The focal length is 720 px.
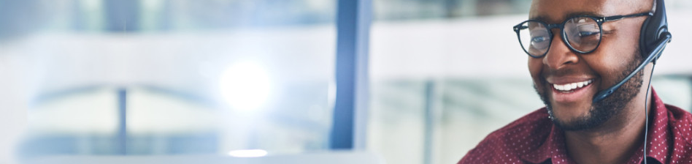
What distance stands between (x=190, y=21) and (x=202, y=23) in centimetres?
9

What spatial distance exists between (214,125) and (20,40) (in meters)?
1.45

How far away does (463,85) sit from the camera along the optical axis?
10.1ft

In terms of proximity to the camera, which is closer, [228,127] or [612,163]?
[612,163]

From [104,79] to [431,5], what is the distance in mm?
1642

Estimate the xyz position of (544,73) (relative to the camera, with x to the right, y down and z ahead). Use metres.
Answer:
(0.28, -0.01, 1.13)

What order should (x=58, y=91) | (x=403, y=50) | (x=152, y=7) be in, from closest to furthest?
(x=58, y=91)
(x=152, y=7)
(x=403, y=50)

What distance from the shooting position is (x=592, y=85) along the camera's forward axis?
1.09 m

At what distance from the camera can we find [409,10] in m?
3.21

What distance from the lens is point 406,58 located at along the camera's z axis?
3.24m

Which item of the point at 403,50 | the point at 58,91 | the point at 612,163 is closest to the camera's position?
the point at 612,163

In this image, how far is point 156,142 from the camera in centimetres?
279

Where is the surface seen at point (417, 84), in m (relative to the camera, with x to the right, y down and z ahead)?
(0.29, 0.01, 3.21)

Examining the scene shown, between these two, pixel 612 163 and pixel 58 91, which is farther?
pixel 58 91

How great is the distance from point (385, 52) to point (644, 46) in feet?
7.07

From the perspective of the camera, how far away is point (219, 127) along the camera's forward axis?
127 inches

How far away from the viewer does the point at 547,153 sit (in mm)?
1183

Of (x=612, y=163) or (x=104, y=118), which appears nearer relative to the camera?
(x=612, y=163)

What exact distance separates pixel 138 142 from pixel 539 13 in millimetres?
1838

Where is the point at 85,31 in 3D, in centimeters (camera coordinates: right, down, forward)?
(-75, -15, 199)

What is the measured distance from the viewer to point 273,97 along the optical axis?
3.52 m

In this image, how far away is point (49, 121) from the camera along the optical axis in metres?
1.97

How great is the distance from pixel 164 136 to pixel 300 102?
81 centimetres
